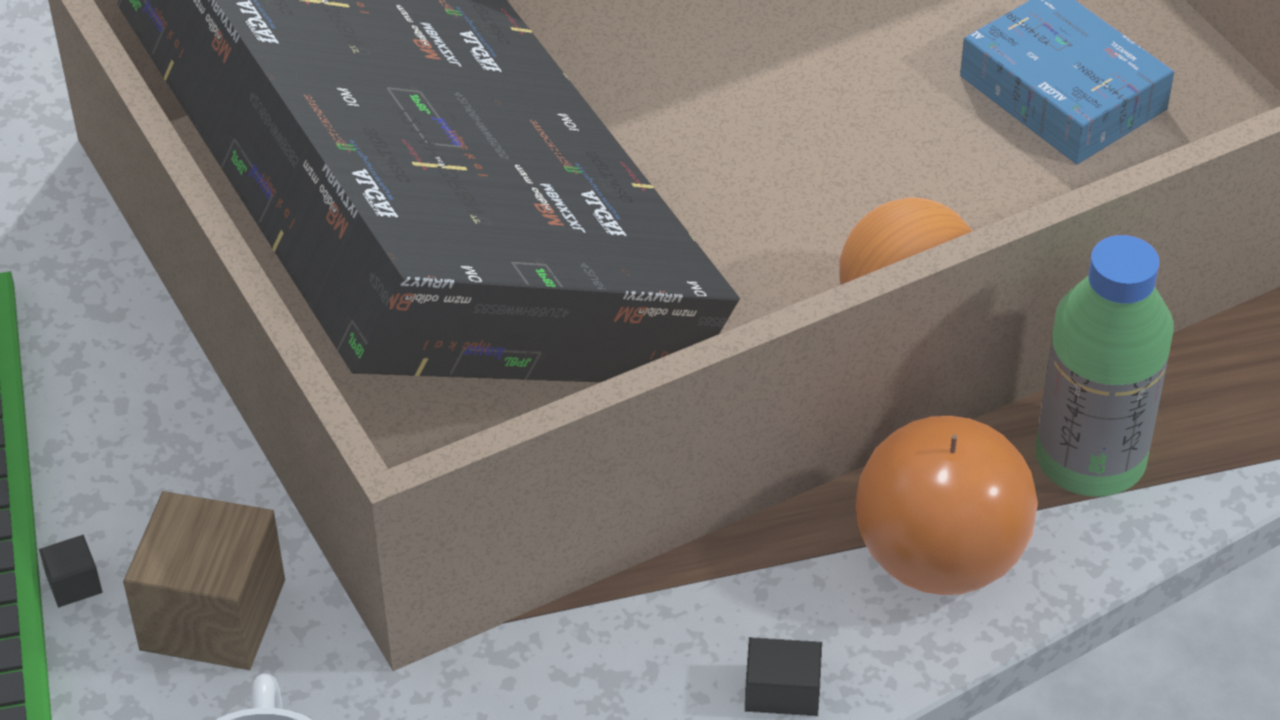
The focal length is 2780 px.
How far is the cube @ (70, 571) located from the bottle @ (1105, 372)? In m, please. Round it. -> 0.5
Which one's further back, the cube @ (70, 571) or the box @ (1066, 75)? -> box
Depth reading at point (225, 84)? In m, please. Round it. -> 1.3
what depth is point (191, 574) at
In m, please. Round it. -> 1.2
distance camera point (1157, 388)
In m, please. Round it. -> 1.3
